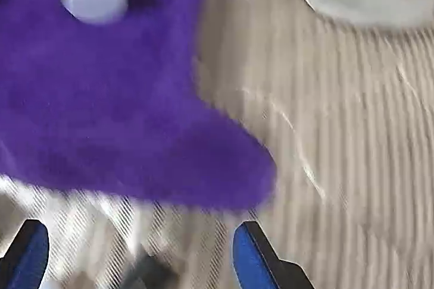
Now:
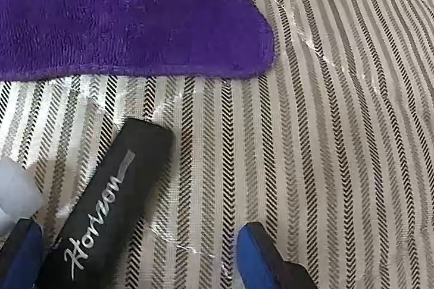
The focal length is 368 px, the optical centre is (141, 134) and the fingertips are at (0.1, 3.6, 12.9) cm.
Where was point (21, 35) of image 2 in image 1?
[51, 163]
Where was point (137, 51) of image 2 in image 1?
[149, 183]
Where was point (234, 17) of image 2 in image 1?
[238, 161]
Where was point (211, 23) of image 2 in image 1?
[214, 168]
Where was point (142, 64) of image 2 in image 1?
[152, 193]
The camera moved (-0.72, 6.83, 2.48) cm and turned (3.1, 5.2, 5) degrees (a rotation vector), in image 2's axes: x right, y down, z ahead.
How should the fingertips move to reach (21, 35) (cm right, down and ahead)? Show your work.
Match in image 1: (51, 163)
Lens distortion: large, but it has little effect on this depth
Corrected for the turn = (51, 163) rotated by (-3.1, -5.2, -5) degrees = (18, 194)
Shift in y = 194 - 35 = 159 px
Pixels from centre = 194 - 134 = 60 px
Depth = (focal length · move down - pixels from centre · move ahead) / shift = (368 · 6.83 - 60 · 2.48) / 159 = (2513.44 - 148.8) / 159 = 2364.64 / 159 = 14.9 cm
Right of the camera ≈ -5.1 cm
Down from the camera ≈ -4.2 cm
From the fingertips = (right, down, depth) - fingertips = (-5.1, -4.2, 14.9) - (0.1, 3.6, 12.9) = (-5.2, -7.8, 2.0) cm
Would closing now pinch that exact spot? no
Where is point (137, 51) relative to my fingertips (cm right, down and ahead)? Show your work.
Match in image 1: (149, 183)
Lens distortion: small
Corrected for the turn = (149, 183) rotated by (-3.1, -5.2, -5) degrees = (121, 204)
Shift in y = 204 - 51 = 153 px
Pixels from centre = 204 - 134 = 70 px
Depth = (focal length · move down - pixels from centre · move ahead) / shift = (368 · 6.83 - 70 · 2.48) / 153 = (2513.44 - 173.6) / 153 = 2339.84 / 153 = 15.3 cm
Right of the camera = (x - centre x) · depth / focal length = (137 - 141) · 15.3 / 368 = -0.2 cm
Down from the camera = (y - centre y) · depth / focal length = (51 - 134) · 15.3 / 368 = -3.5 cm
From the fingertips = (right, down, depth) - fingertips = (-0.2, -3.5, 15.3) - (0.1, 3.6, 12.9) = (-0.3, -7.1, 2.4) cm
Would closing now pinch that exact spot? no
